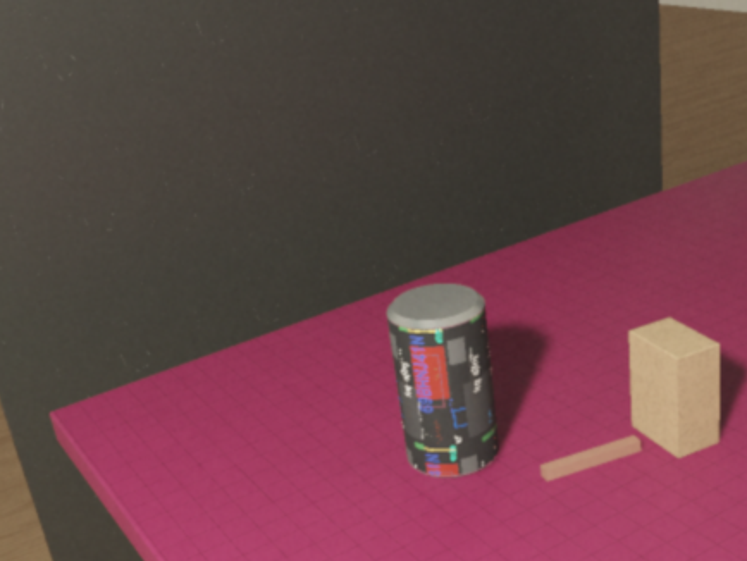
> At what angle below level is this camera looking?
Roughly 22 degrees
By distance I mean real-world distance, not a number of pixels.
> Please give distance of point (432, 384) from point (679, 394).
Roughly 16 centimeters
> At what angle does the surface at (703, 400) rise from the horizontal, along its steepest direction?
Roughly 90 degrees
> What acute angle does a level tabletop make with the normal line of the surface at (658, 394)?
Roughly 0 degrees
